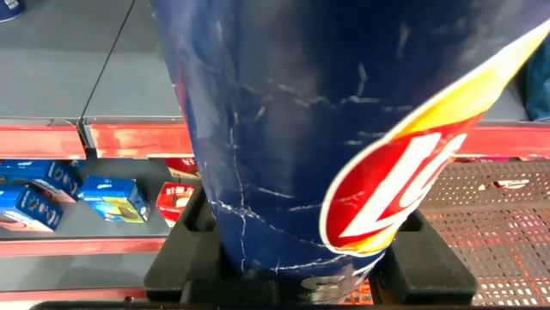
Q: depth from camera for the spot at (198, 293)
A: About 65 mm
Q: Camera distance of the spot at (512, 149)?
A: About 363 mm
Q: What is the direct line distance between the spot at (333, 133) and the spot at (198, 293)?
A: About 49 mm
Q: Please tell me the depth of the spot at (333, 133) as seen from the camera.
A: About 44 mm
Q: Is it the case that the spot at (414, 252) is closer to the camera than the spot at (167, 210)?
A: Yep
Q: Depth estimate for the spot at (253, 248), please.
A: About 69 mm
Q: Give the depth of the spot at (39, 251) relative to the camera.
A: About 597 mm
Q: How long would a straight line from the spot at (512, 149) to the spot at (167, 210) be?
A: About 576 mm
